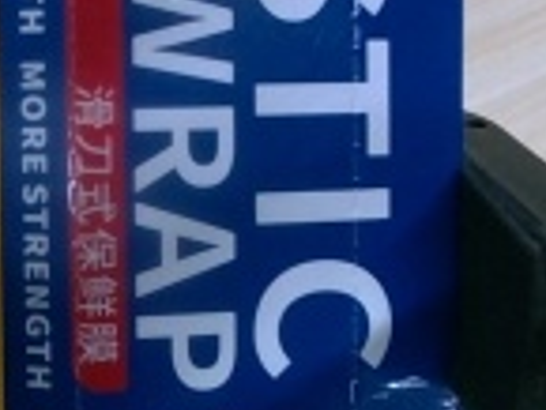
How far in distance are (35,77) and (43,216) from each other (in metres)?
0.01

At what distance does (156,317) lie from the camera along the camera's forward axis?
0.09 meters

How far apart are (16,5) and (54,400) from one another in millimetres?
40

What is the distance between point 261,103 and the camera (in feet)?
0.28

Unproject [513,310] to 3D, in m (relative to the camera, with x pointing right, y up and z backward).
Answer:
(0.022, -0.010, -0.084)

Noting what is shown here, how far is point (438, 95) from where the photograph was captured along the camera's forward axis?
0.299 ft

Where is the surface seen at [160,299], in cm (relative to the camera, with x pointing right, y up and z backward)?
(-1.2, -1.0, -8.5)

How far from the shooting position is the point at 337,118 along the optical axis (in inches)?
3.47

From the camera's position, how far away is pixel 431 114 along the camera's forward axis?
9.1cm

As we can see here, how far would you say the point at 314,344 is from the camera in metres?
0.09

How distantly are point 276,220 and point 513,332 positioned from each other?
24 millimetres

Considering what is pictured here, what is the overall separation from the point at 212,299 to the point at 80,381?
16mm

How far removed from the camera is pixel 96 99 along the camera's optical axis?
3.18 inches

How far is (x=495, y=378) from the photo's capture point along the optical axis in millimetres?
88

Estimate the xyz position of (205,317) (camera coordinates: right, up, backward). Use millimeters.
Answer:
(-7, -11, -86)

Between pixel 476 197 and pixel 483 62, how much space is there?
27.4 centimetres

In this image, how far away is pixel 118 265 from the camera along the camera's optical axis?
83mm
